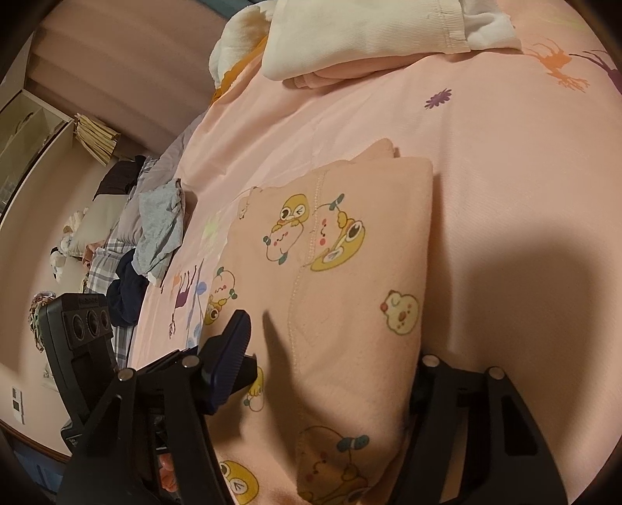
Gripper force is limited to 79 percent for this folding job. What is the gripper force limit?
The gripper force limit is 79 percent.

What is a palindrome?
A palindrome is a word or phrase that reads the same forwards and backwards.

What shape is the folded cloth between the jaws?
Roughly rectangular

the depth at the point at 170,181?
Roughly 51.8 cm from the viewpoint.

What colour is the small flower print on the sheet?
Purple

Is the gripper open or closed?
The gripper is open.

